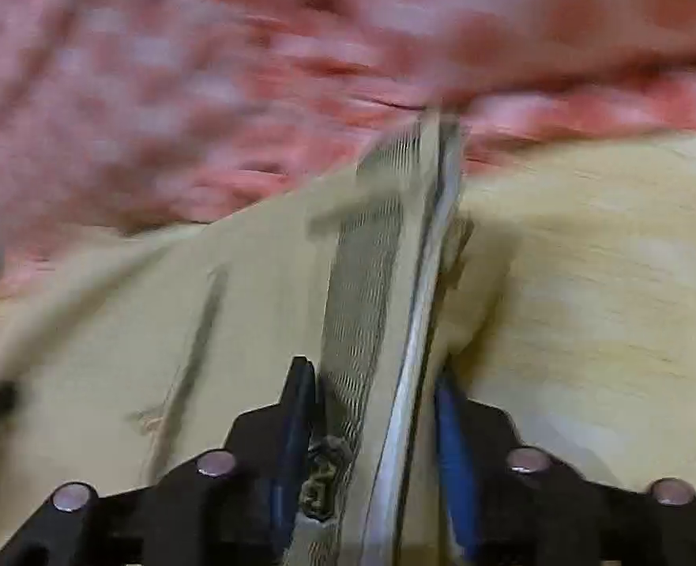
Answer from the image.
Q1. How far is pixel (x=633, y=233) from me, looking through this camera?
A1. That's 0.142 meters.

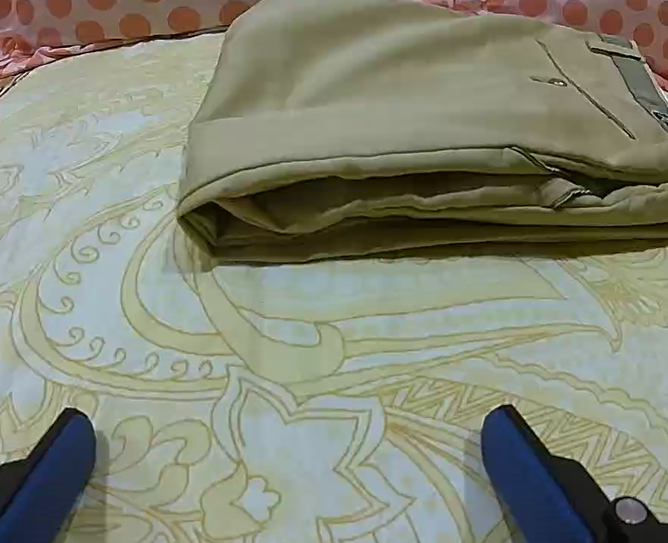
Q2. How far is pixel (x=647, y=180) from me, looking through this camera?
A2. That's 0.165 meters.

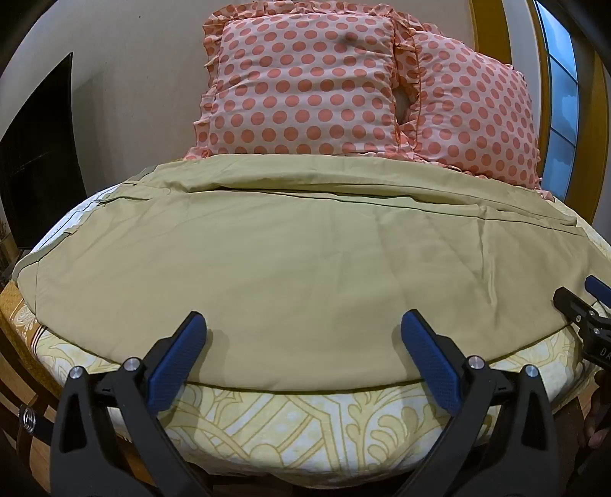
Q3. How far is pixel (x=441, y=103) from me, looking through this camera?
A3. That's 0.370 meters.

